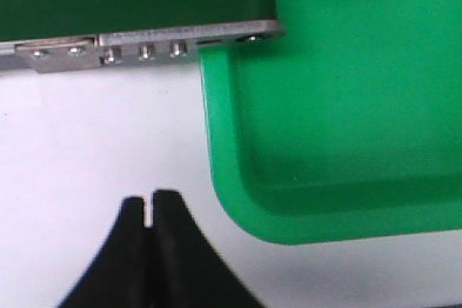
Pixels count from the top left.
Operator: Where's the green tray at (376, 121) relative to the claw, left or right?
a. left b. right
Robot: b.
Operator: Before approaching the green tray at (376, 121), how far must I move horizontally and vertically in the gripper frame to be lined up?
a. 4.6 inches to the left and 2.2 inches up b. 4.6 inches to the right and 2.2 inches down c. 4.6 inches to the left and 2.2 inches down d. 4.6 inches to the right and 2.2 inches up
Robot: b.
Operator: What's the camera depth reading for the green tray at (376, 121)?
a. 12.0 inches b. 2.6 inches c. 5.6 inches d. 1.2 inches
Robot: a.
